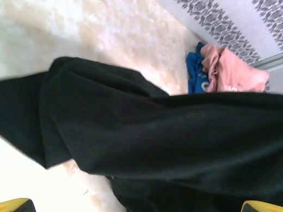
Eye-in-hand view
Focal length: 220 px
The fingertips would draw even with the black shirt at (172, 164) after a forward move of 9.2 cm.
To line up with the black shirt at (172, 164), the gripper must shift right.
